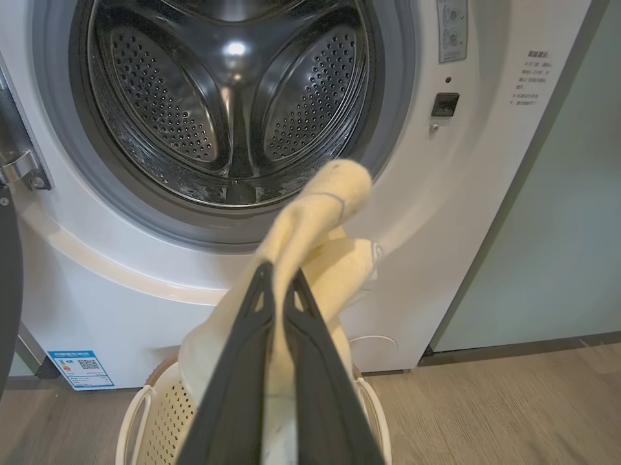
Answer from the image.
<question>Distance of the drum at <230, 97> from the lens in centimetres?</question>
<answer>33.2</answer>
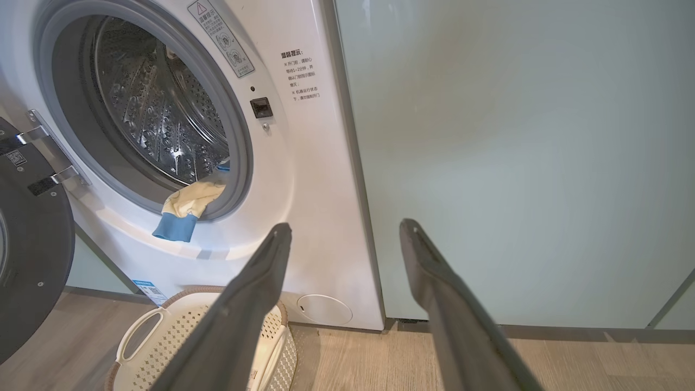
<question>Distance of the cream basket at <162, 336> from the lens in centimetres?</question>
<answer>53.0</answer>
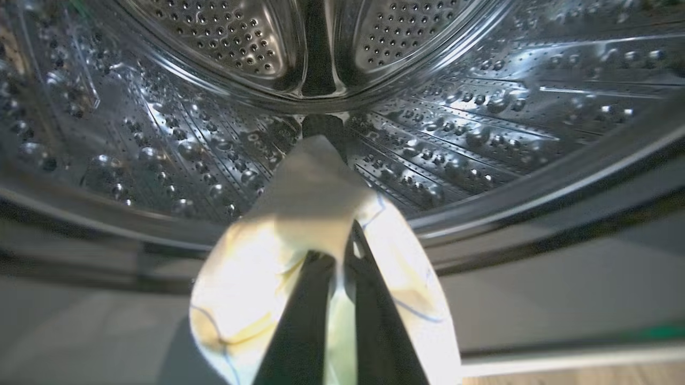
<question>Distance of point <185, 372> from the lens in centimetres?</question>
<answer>13.9</answer>
